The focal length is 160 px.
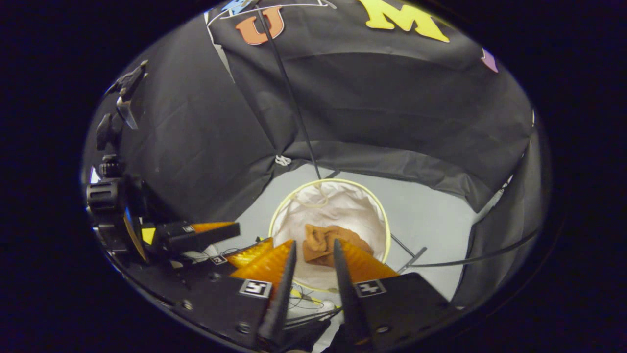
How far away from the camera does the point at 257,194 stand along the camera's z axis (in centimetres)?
128.3

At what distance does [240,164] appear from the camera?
3.508 ft

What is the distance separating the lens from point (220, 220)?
121.0cm

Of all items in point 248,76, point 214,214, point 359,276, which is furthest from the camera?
point 214,214

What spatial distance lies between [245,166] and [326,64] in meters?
0.965

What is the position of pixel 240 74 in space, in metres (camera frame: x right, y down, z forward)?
(-0.455, -0.732, 0.659)

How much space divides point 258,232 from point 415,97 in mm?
1446

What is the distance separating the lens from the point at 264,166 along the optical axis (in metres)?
1.204

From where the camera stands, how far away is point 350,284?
0.067m

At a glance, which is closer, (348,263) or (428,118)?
(348,263)

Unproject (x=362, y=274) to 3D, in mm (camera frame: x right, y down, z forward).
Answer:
(30, 68, 80)

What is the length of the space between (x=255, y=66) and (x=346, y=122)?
25.73 inches

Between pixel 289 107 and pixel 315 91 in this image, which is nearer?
pixel 315 91

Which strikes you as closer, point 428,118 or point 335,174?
point 428,118

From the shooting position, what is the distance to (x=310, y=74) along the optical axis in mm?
590

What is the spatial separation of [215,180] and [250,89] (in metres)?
0.782

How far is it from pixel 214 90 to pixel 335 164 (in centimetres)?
105.6

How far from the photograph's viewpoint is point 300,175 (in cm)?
134.2

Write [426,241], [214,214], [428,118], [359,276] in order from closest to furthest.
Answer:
1. [359,276]
2. [428,118]
3. [426,241]
4. [214,214]

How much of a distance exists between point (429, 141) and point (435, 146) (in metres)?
0.057

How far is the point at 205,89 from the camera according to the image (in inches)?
22.30

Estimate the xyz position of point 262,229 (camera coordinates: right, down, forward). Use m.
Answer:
(-0.431, 0.451, 1.173)

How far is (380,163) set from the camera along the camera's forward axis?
1.084 meters
